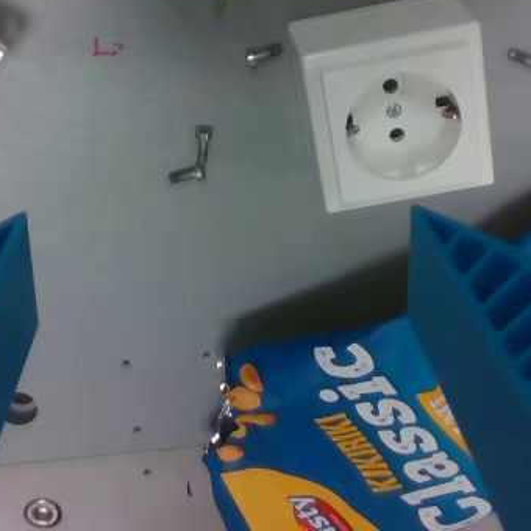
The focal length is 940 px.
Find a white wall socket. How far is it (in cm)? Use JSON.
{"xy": [389, 74], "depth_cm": 34.8}
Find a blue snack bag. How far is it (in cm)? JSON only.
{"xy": [344, 444], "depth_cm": 43.1}
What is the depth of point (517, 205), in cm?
43.2
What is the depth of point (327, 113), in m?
0.35
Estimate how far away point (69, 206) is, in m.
0.43
